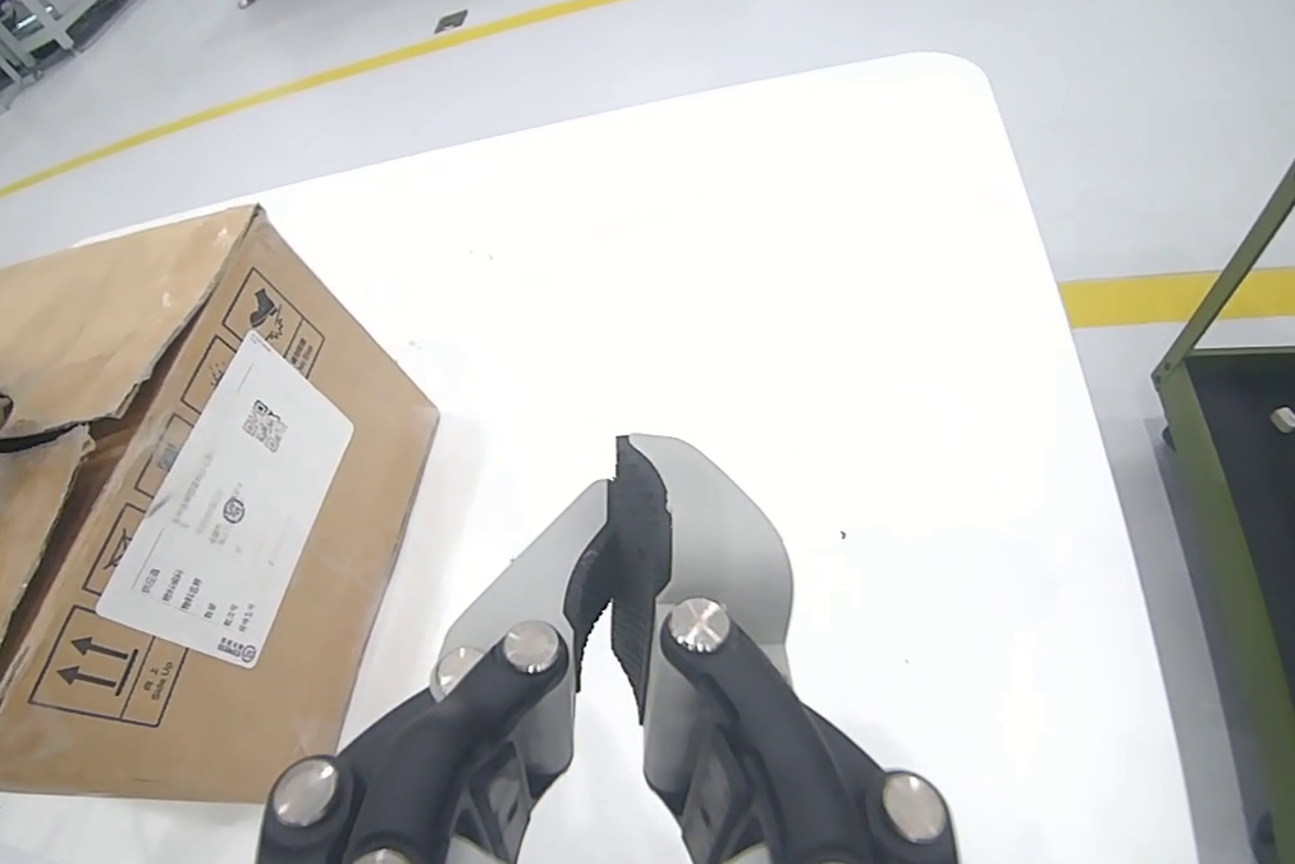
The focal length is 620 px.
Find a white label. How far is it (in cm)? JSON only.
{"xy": [205, 571], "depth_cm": 24.5}
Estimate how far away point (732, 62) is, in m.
1.590
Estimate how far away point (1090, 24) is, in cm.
130.7
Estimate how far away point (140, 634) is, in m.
0.220
